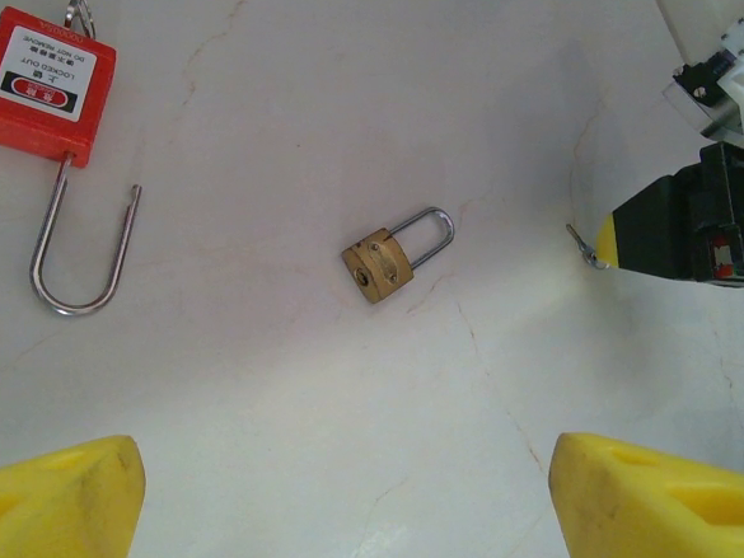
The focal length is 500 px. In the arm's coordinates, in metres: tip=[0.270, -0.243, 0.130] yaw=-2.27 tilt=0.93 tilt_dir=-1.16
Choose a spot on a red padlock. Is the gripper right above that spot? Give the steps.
Red padlock: pixel (42, 85)
Spot straight below the gripper: (190, 461)
Offset right in the picture ≈ -0.071 m
Offset up in the picture ≈ 0.125 m
Picture right, in the arm's axes = (cos(yaw), sin(yaw)) = (cos(-2.27), sin(-2.27)) = (-0.644, -0.765)
Picture up, in the arm's axes = (-sin(yaw), cos(yaw)) = (0.765, -0.644)
Move = offset right × picture right + offset up × picture up = -0.071 × (-0.644, -0.765) + 0.125 × (0.765, -0.644) = (0.141, -0.026) m
Goal = tip + move = (0.270, -0.243) + (0.141, -0.026) = (0.411, -0.269) m
Distance to move = √(0.141² + (-0.026)²) = 0.143 m
Lined up (within 0.02 m)? 0.143 ≥ 0.02, so no
